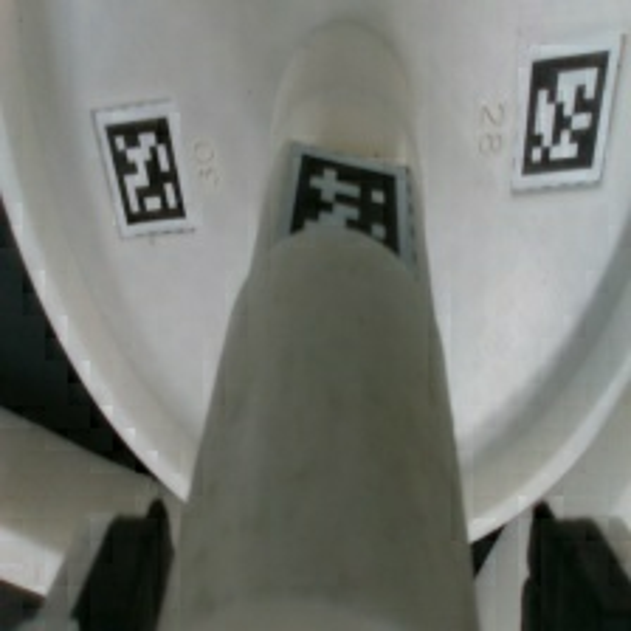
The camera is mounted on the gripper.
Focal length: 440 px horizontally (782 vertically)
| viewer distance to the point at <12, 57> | 5.0 inches. |
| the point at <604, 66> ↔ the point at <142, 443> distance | 6.7 inches. |
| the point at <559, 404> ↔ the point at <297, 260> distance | 5.2 inches. |
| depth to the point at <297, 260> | 2.7 inches. |
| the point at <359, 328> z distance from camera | 2.5 inches. |
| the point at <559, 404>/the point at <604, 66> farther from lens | The point at <559, 404>. |
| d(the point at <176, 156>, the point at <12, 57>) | 1.8 inches. |
